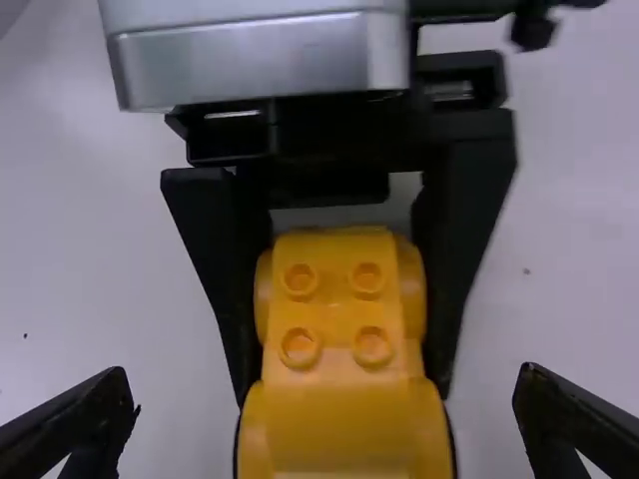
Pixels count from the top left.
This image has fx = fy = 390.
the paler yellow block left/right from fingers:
0.004m right
